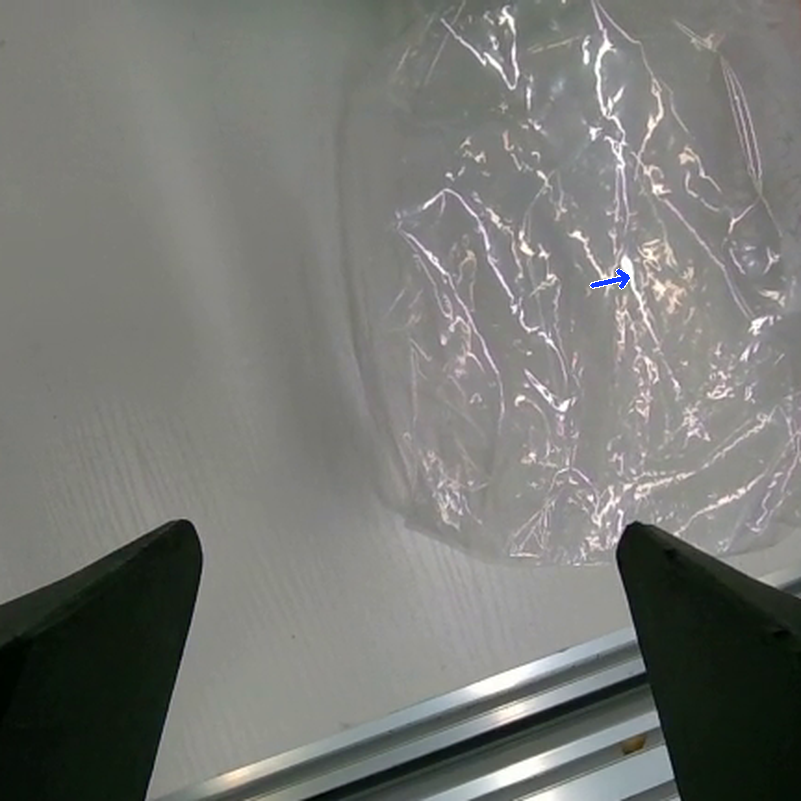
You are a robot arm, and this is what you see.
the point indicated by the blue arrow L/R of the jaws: right
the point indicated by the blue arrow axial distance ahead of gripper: 0.179 m
